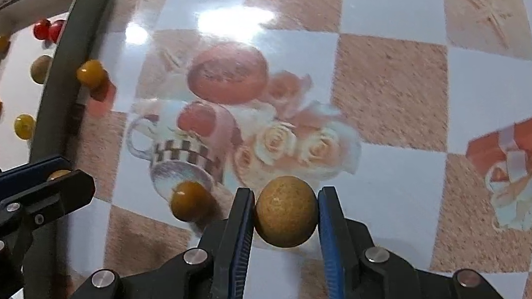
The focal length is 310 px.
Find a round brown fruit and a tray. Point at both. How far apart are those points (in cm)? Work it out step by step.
Round brown fruit: at (286, 218), depth ≈ 10.4 cm
Tray: at (50, 99), depth ≈ 18.2 cm
Difference in the image plane ≈ 18.2 cm
Depth difference = 18.2 - 10.4 = 7.8 cm
Total distance = √(difference in the image plane² + depth difference²) = √(18.2² + 7.8²) = 19.8 cm
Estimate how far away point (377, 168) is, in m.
0.153
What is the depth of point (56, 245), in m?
0.181
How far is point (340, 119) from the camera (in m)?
0.163
